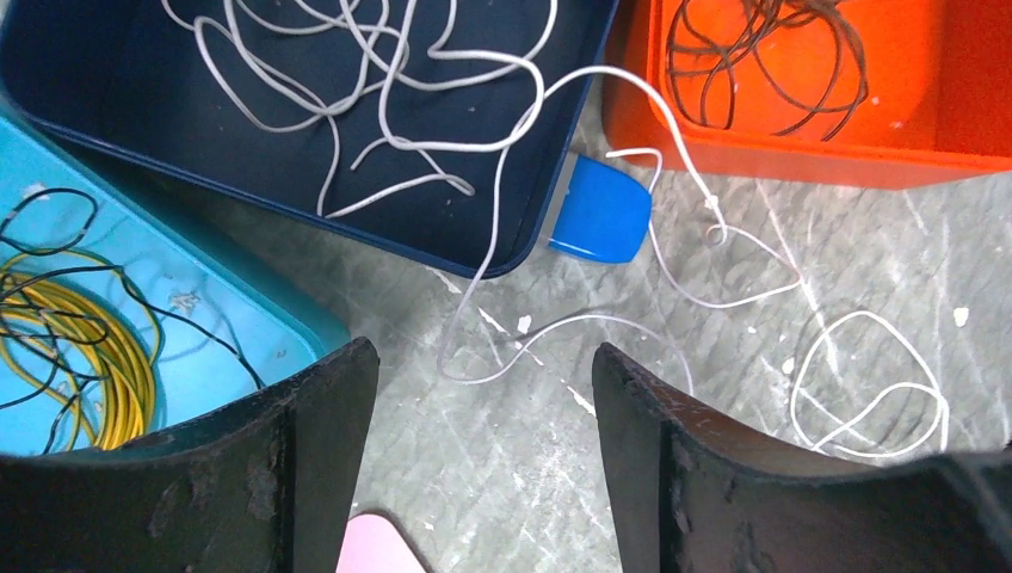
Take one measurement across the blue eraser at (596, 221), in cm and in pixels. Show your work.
Actual size ~ 4.2 cm
Endpoints: (584, 259), (614, 168)
Apparent size = sqrt((614 - 584)**2 + (259 - 168)**2) = 96 px
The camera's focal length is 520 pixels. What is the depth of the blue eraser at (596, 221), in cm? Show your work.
Depth = focal length * actual size / apparent size = 520 * 4.2 / 96 = 22.8 cm
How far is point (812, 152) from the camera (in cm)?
20.5
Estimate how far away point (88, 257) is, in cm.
21.3
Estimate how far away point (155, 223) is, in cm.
17.2
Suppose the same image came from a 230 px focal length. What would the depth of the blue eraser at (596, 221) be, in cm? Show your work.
Depth = focal length * actual size / apparent size = 230 * 4.2 / 96 = 10.1 cm
